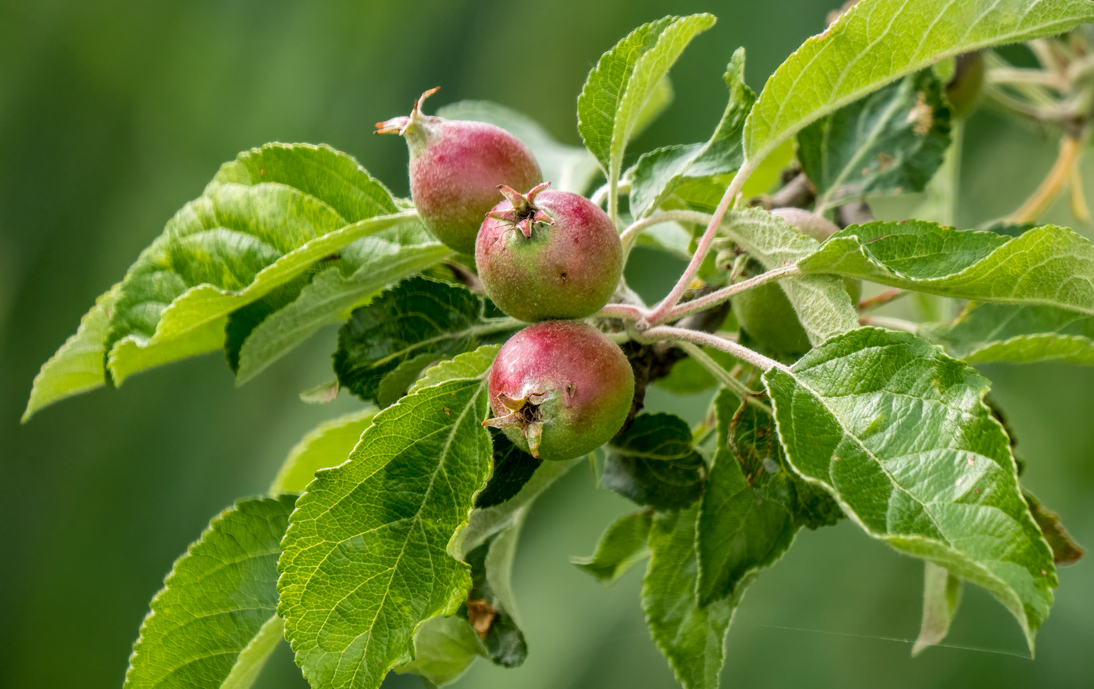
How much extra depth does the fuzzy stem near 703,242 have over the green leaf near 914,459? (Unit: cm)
Measured from the camera, the fuzzy stem near 703,242 sits behind the green leaf near 914,459 by 3.4 centimetres.

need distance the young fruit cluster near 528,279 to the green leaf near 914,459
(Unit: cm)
Taking depth into account, the young fruit cluster near 528,279 and the green leaf near 914,459 are 6.6 centimetres apart.

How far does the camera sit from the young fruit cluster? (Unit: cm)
Relative to the camera, the young fruit cluster sits at a depth of 20.0 centimetres.

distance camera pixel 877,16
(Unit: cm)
Pixel 877,16 sits 20.4 centimetres from the camera.

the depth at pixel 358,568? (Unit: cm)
As far as I can tell, pixel 358,568 is 20.2 centimetres from the camera.

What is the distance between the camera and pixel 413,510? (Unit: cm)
The distance from the camera to pixel 413,510 is 20.7 centimetres.

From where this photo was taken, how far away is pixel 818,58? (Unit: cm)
Pixel 818,58 appears at a camera distance of 21.0 centimetres.

